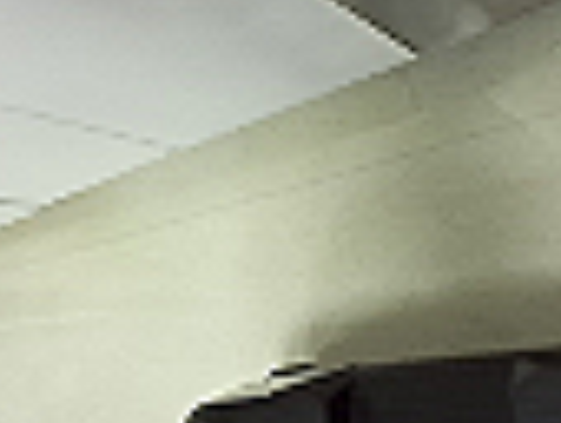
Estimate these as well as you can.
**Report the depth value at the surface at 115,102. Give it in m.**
0.841 meters

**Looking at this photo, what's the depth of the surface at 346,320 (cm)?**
91.6 centimeters

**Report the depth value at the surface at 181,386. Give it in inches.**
45.2 inches

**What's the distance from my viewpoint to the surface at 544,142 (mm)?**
769 millimeters

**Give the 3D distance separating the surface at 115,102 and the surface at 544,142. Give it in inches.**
22.7 inches

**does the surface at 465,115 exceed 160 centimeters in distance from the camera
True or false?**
false

